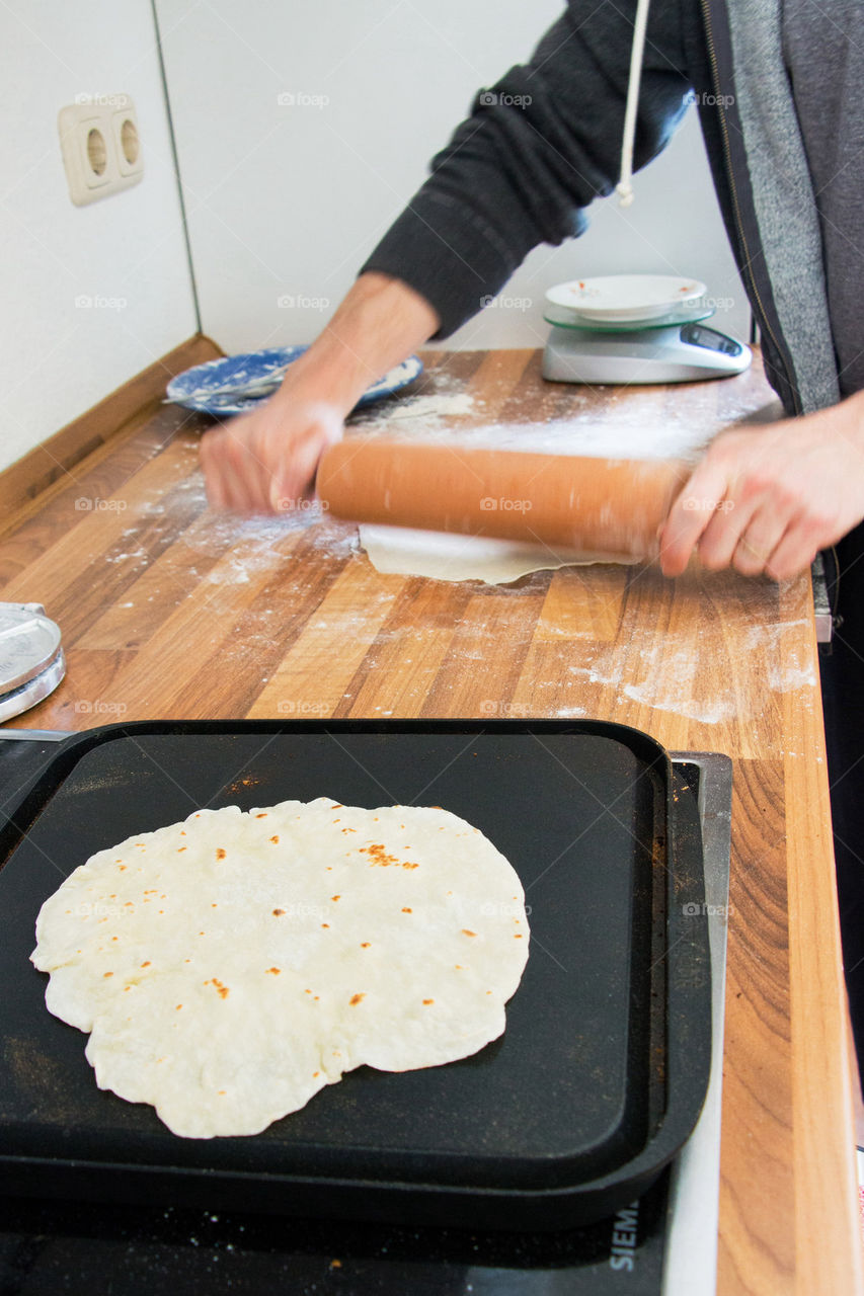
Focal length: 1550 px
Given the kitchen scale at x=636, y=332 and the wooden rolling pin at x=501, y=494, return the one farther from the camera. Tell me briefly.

The kitchen scale is farther.

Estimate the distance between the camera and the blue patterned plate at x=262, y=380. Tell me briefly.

That's 132.3 cm.

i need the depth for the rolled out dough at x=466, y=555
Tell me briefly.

The rolled out dough at x=466, y=555 sits about 110.9 cm away.

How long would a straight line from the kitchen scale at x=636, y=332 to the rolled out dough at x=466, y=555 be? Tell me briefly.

~35.8 cm

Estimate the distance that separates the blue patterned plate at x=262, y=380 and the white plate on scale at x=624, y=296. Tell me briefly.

Roughly 33.1 cm.

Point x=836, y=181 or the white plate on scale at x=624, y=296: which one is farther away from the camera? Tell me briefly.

The white plate on scale at x=624, y=296 is more distant.

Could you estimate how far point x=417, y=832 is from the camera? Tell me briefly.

Point x=417, y=832 sits about 84.5 cm away.

